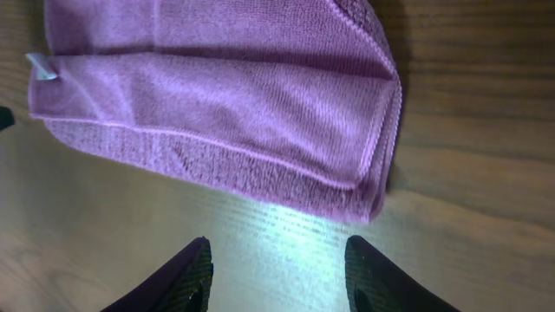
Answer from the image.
**Along the line the hand is pointing, how far ahead of the fingertips does the cloth at [231, 94] lie (millimetres)?**
95

**How far left or right of the fingertips is the cloth at [231, 94] (millimetres)? Positive means right.**
-26

**Work out how far left or right the small white tag at [37, 59] is from the claw. (Unit: millimetres) Positive means right.**
-205

**Along the approach axis, how far is the small white tag at [37, 59] ahead of the jaws (millimetres)?**
178

**How far above or below the gripper's pointing line does the cloth at [231, 94] sit in the in-hand camera (millimetres)? Use signs: + is up.**
+34

